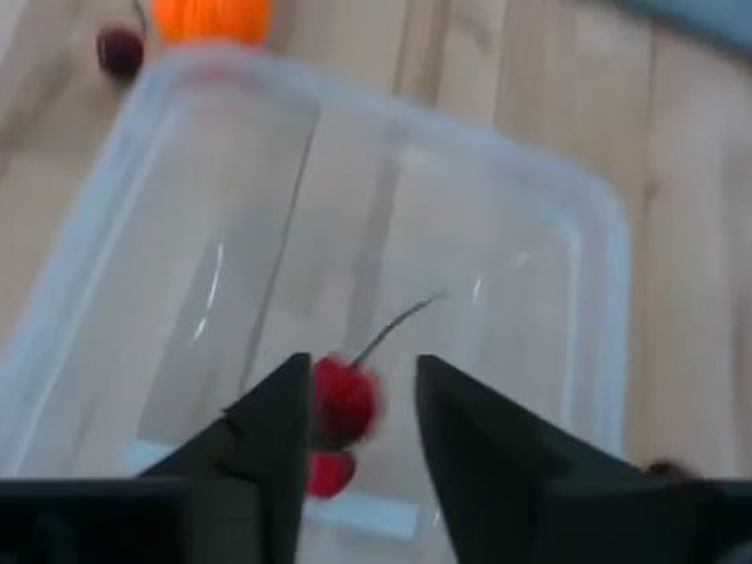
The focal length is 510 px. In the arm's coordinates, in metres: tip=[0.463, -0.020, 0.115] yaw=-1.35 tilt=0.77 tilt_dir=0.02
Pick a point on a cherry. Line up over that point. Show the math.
Cherry: pixel (343, 398)
Going straight down, the gripper lands at: (349, 389)
Offset right in the image ≈ -0.002 m
Offset up in the image ≈ -0.003 m
Image right, in the arm's axes = (cos(yaw), sin(yaw)) = (cos(-1.35), sin(-1.35)) = (0.219, -0.976)
Image up, in the arm's axes = (-sin(yaw), cos(yaw)) = (0.976, 0.219)
Move = offset right * image right + offset up * image up = -0.002 * (0.219, -0.976) + (-0.003) * (0.976, 0.219) = (-0.003, 0.001) m
New position = tip + move = (0.463, -0.020) + (-0.003, 0.001) = (0.460, -0.019) m
Length of the move = sqrt((-0.003)^2 + 0.001^2) = 0.003 m
Lined up to begin with (within 0.02 m)? 0.003 < 0.02, so yes
